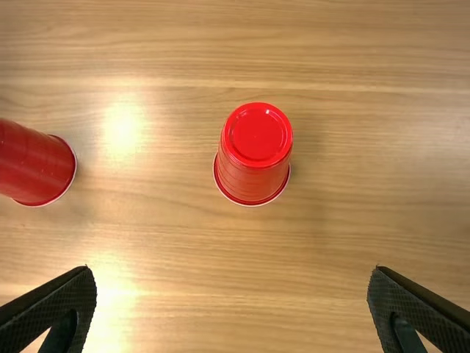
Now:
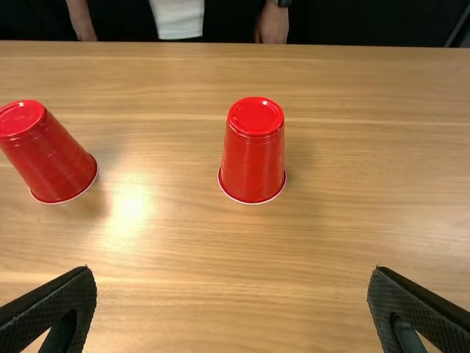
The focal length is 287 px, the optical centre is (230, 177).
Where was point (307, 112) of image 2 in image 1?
[321, 75]
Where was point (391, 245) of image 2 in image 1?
[394, 253]
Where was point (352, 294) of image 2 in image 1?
[347, 305]
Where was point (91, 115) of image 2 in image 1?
[56, 81]
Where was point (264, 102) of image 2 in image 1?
[267, 111]
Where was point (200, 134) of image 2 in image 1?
[190, 110]
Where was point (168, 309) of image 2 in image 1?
[170, 321]
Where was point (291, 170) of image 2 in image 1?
[296, 162]
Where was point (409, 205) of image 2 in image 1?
[421, 206]
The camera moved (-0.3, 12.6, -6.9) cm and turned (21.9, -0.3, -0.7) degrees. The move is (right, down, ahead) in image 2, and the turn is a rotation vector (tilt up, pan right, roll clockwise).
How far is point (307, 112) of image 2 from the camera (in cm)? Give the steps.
Match in image 1: (321, 75)
Lens distortion: small
Corrected for the turn = (321, 75) rotated by (-21.9, 0.3, 0.7) degrees = (318, 190)
Disparity in y = 190 - 112 = 78 px
Pixels from centre = 190 - 177 = 13 px
Depth = (focal length × move down - pixels from centre × move ahead) / disparity = (287 × 12.6 - 13 × (-6.9)) / 78 = (3616.2 - (-89.7)) / 78 = 3705.9 / 78 = 47.5 cm
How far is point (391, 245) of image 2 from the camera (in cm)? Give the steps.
Match in image 1: (394, 253)
Lens distortion: small
Corrected for the turn = (394, 253) rotated by (-21.9, 0.3, 0.7) degrees = (429, 394)
Disparity in y = 394 - 245 = 149 px
Pixels from centre = 394 - 177 = 217 px
Depth = (focal length × move down - pixels from centre × move ahead) / disparity = (287 × 12.6 - 217 × (-6.9)) / 149 = (3616.2 - (-1497.3)) / 149 = 5113.5 / 149 = 34.3 cm
